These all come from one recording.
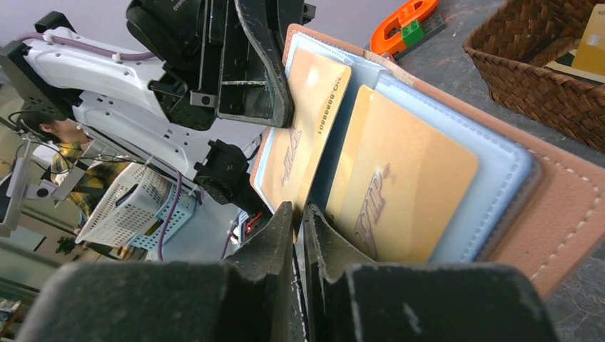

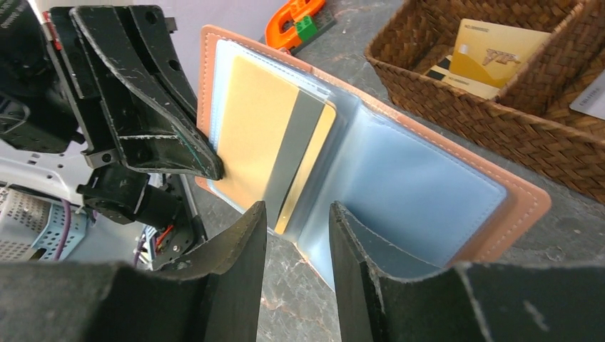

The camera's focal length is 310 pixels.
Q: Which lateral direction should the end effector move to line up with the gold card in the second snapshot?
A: right
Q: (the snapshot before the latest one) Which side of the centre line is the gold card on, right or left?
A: right
